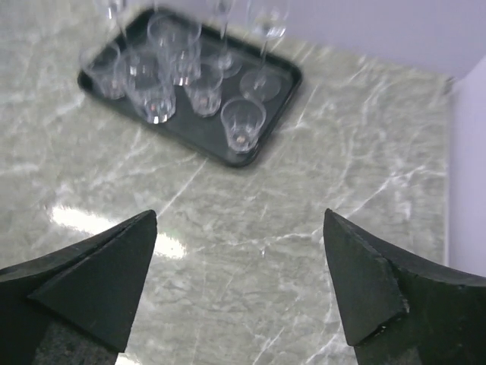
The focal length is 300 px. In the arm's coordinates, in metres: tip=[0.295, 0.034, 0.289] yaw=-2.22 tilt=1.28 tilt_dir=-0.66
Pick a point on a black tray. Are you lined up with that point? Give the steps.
Black tray: pixel (203, 134)
Where the gripper would land if it went straight down: (241, 274)
Error right in the picture ≈ -0.067 m
Error up in the picture ≈ 0.221 m
Picture right, in the arm's axes = (cos(yaw), sin(yaw)) = (cos(-2.22), sin(-2.22)) = (-0.605, -0.797)
Picture up, in the arm's axes = (-sin(yaw), cos(yaw)) = (0.797, -0.605)
Move = error right × picture right + error up × picture up = -0.067 × (-0.605, -0.797) + 0.221 × (0.797, -0.605) = (0.217, -0.080) m
Goal = tip + move = (0.295, 0.034) + (0.217, -0.080) = (0.512, -0.046) m
Length of the move = √(0.217² + (-0.080)²) = 0.231 m
Lined up (within 0.02 m)? 0.231 ≥ 0.02, so no
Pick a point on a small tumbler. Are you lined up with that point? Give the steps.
Small tumbler: pixel (203, 90)
Where the gripper would land if it went straight down: (241, 274)
Error right in the picture ≈ -0.073 m
Error up in the picture ≈ 0.308 m
Picture right, in the arm's axes = (cos(yaw), sin(yaw)) = (cos(-2.22), sin(-2.22)) = (-0.605, -0.797)
Picture up, in the arm's axes = (-sin(yaw), cos(yaw)) = (0.797, -0.605)
Move = error right × picture right + error up × picture up = -0.073 × (-0.605, -0.797) + 0.308 × (0.797, -0.605) = (0.290, -0.128) m
Goal = tip + move = (0.295, 0.034) + (0.290, -0.128) = (0.585, -0.094) m
Length of the move = √(0.290² + (-0.128)²) = 0.317 m
Lined up (within 0.02 m)? 0.317 ≥ 0.02, so no
